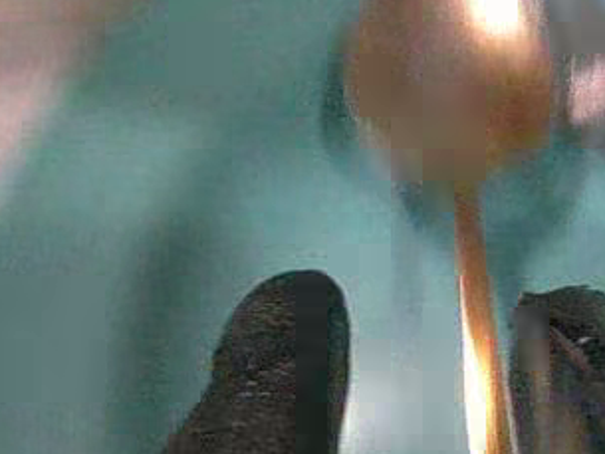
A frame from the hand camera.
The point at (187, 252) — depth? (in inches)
Roughly 5.5 inches.
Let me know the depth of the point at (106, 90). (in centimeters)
Roughly 14.3 centimeters.
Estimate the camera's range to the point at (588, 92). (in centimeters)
Roughly 15.0 centimeters.
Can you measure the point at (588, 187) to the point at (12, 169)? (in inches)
Roughly 3.9 inches.
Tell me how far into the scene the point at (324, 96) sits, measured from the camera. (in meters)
Roughly 0.154 meters.
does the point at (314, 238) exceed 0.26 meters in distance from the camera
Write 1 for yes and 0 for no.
0
